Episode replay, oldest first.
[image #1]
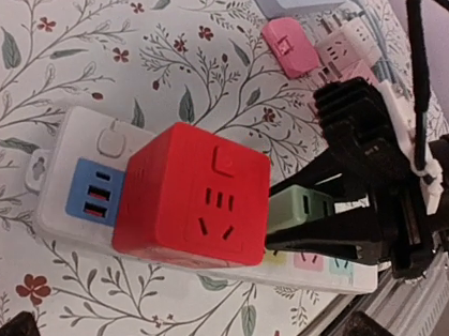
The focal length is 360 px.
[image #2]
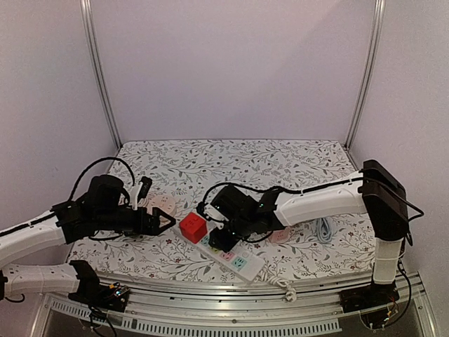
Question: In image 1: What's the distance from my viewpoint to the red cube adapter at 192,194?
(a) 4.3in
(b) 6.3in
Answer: b

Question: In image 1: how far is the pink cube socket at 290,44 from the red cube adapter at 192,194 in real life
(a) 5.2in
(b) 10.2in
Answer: b

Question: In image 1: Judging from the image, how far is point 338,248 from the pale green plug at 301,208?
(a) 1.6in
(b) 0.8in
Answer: a

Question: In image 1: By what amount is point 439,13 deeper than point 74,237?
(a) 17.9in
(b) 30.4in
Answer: a

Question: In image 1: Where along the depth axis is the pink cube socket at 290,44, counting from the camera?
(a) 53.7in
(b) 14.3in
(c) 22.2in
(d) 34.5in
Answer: b

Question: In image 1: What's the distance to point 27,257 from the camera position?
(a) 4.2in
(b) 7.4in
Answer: b

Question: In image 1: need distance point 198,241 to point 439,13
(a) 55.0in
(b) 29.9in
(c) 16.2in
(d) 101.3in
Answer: b

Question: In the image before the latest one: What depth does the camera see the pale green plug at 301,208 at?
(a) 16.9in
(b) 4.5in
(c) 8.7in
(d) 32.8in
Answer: c

